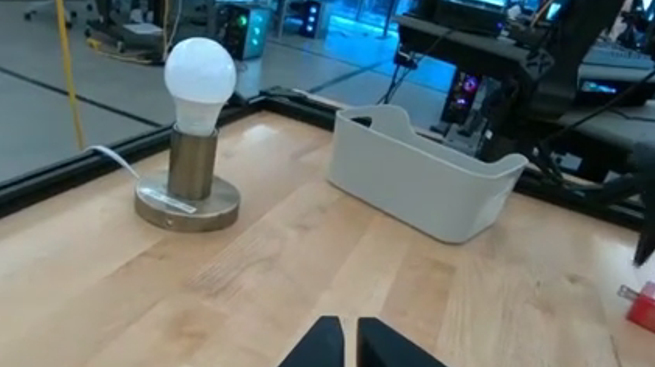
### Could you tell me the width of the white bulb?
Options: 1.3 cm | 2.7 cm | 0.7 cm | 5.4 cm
5.4 cm

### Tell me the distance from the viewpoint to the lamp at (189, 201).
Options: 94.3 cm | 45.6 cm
45.6 cm

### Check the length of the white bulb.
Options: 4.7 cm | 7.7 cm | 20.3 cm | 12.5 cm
7.7 cm

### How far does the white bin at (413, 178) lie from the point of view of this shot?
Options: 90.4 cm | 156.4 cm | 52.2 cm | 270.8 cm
52.2 cm

